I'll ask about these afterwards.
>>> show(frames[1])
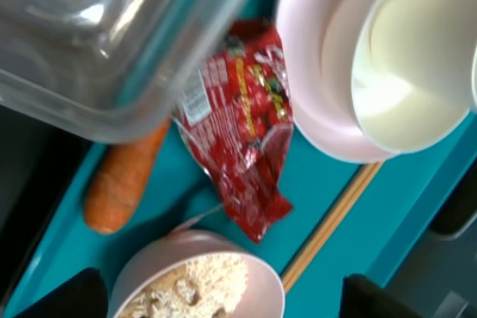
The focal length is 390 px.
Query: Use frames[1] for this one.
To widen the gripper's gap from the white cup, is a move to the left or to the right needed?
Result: left
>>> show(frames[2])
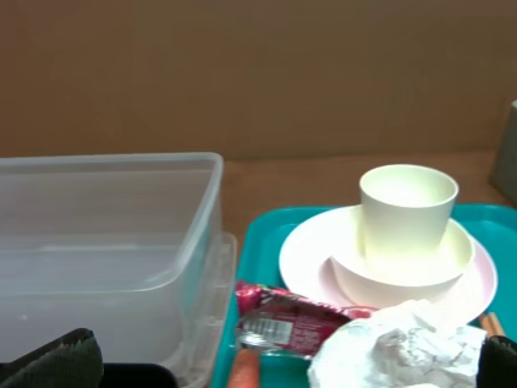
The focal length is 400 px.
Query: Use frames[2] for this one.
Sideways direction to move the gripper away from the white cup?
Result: left
